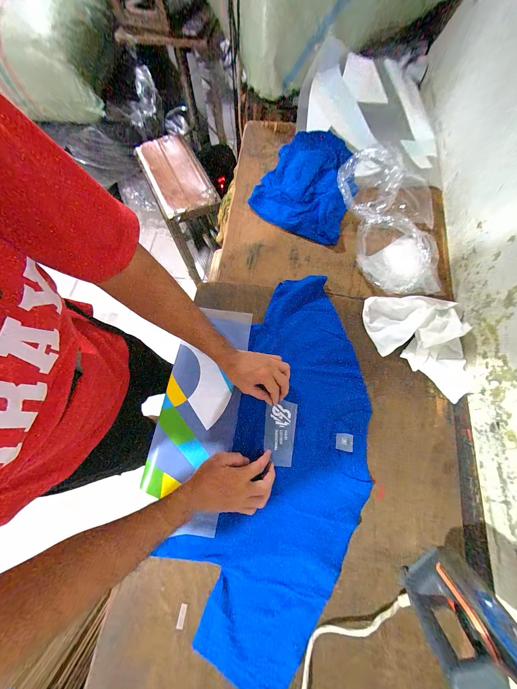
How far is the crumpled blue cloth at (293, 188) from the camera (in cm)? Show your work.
Edges: (334, 134), (287, 232)
True size ≈ 29.8 cm
Size in the image = √((334 − 287)² + (232 − 134)²) = 109 px
Focal length ≈ 230 px
Depth = focal length × true size / size in the image = 230 × 29.8 / 109 = 62.9 cm
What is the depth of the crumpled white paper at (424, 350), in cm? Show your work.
Edges: (364, 327), (470, 327)
True size ≈ 23.8 cm
Size in the image = 470 − 364 = 106 px
Depth = focal length × true size / size in the image = 230 × 23.8 / 106 = 51.6 cm
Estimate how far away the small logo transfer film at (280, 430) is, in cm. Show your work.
Edges: (283, 400), (278, 467)
True size ≈ 13.7 cm
Size in the image = √((283 − 278)² + (467 − 400)²) = 67 px
Depth = focal length × true size / size in the image = 230 × 13.7 / 67 = 47.0 cm
